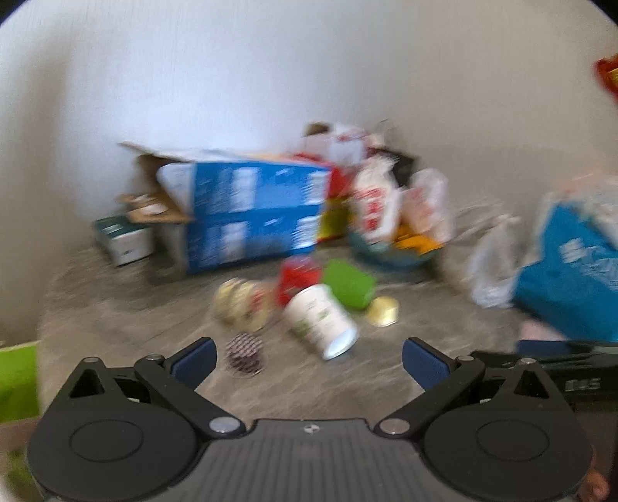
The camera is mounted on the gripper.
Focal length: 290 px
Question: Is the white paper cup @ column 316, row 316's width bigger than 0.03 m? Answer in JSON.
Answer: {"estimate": true}

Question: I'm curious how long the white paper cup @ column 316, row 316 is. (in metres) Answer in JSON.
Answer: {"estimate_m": 0.094}

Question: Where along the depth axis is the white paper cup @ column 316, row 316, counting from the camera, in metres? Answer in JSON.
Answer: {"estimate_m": 0.351}

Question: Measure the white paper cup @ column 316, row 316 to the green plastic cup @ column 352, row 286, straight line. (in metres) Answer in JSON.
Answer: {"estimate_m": 0.115}

